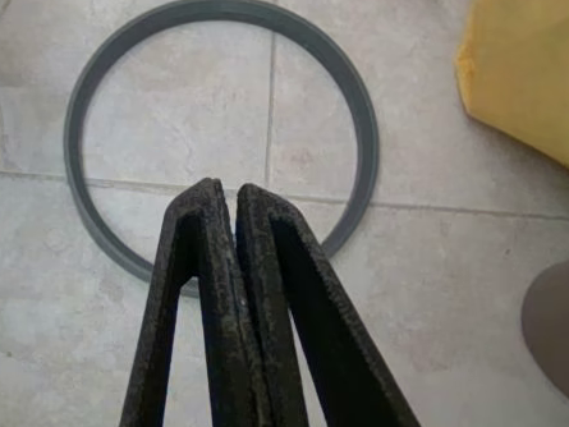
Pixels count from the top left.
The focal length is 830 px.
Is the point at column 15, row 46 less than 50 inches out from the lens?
Yes.
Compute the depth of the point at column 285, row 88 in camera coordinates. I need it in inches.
Approximately 27.5 inches.
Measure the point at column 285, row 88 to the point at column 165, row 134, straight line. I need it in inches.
Just about 4.3 inches.
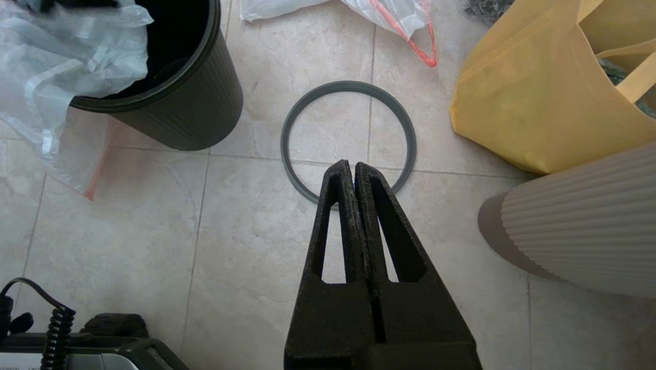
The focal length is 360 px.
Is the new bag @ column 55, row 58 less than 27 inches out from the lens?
Yes.
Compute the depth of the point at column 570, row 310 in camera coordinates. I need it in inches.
Approximately 24.8 inches.
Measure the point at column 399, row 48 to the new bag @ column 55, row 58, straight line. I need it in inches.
Just about 22.6 inches.
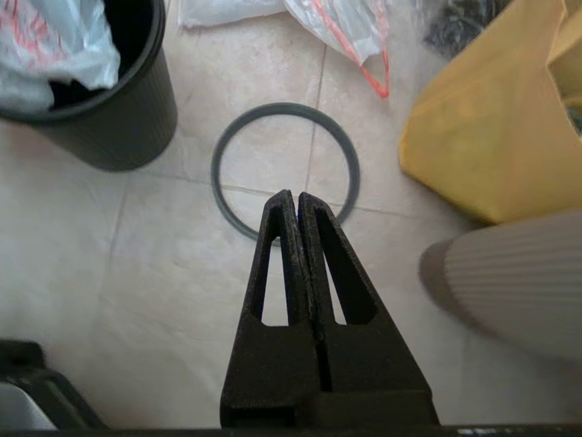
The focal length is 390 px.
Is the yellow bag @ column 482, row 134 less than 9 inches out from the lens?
No.
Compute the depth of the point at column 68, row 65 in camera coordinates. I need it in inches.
Approximately 17.8 inches.
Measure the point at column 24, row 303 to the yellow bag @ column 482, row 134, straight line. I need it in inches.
Just about 29.3 inches.
